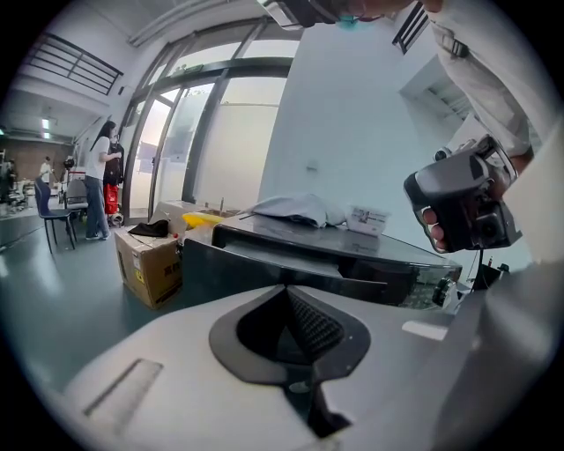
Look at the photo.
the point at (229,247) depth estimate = 7.0 inches
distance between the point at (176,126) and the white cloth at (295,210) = 83.7 inches
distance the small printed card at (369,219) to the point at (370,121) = 42.7 inches
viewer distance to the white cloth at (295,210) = 13.3 inches
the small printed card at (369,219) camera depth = 15.8 inches
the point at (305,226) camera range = 12.0 inches
